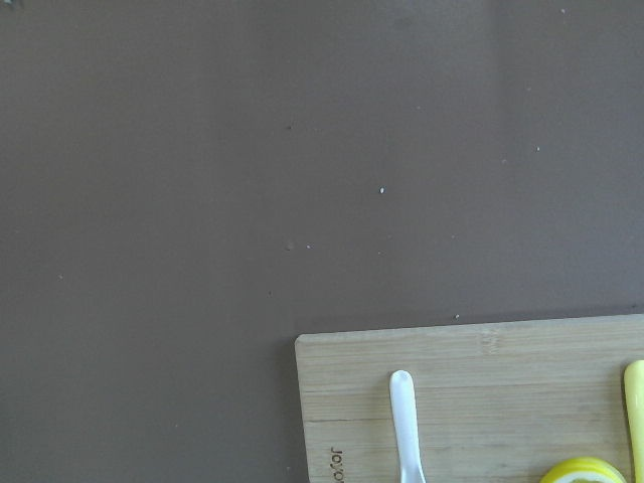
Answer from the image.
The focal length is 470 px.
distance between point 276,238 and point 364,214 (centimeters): 7.2
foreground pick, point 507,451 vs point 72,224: point 507,451
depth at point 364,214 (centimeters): 35.4
